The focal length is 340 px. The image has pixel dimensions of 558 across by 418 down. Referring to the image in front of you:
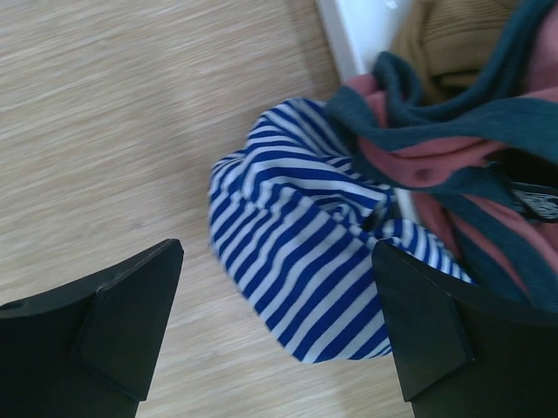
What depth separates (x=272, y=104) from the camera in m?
0.24

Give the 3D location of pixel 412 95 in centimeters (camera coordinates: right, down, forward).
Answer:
(7.1, -6.0, 18.1)

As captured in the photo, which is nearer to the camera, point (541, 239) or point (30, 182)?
point (541, 239)

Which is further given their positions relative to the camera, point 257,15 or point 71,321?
point 257,15

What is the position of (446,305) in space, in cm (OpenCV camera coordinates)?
(4.1, 2.4, 8.3)

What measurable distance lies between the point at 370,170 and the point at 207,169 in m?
0.12

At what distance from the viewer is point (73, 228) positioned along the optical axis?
0.24 metres

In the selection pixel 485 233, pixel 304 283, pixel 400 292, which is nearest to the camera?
pixel 400 292

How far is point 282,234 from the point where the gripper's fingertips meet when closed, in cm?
2.3

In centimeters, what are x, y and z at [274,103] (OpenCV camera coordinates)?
(-0.4, -7.5, 24.1)

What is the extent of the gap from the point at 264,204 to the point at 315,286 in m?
0.05

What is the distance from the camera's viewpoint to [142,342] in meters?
0.11

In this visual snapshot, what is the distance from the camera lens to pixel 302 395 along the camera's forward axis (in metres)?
0.27

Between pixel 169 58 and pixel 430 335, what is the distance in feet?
0.75

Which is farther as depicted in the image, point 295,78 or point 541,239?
point 295,78

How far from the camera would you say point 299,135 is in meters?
0.20

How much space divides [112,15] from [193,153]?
10.6 cm

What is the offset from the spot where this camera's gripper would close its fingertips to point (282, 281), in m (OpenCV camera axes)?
(0.004, 0.018, 0.020)

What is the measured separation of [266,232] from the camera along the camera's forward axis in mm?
176

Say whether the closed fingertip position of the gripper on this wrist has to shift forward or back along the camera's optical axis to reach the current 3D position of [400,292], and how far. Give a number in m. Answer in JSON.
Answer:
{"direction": "back", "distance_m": 0.035}

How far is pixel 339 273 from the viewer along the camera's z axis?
0.16 metres

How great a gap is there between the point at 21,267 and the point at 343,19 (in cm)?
27.4

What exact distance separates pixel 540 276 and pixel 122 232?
0.26 m

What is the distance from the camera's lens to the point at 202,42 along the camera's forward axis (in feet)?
0.77

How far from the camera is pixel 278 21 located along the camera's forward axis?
0.23 meters

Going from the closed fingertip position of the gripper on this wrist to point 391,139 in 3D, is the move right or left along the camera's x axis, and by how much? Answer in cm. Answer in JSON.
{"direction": "right", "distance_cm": 5.1}

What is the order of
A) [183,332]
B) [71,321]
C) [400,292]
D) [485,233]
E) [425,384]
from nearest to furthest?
[71,321] → [425,384] → [400,292] → [485,233] → [183,332]
